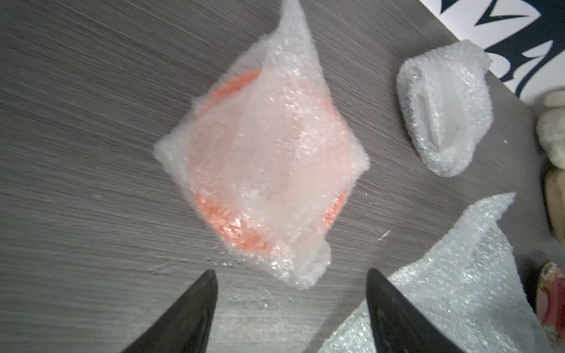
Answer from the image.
Q: The orange dinner plate at (244, 235) — depth? I need it in mm. No need to be exact. Leave out the unit.
A: 147
Q: Pixel (169, 115) — depth? I need it in mm. No need to be exact. Leave out the unit.
A: 160
Q: Pixel (165, 69) — depth? I need it in mm. No need to be exact. Leave out the unit.
A: 161
Q: Pixel (393, 121) — depth? I need it in mm. No need to be exact. Leave out the unit.
A: 261
Q: Pixel (434, 140) — depth? I need it in mm. No need to be exact. Leave out the unit.
A: 240
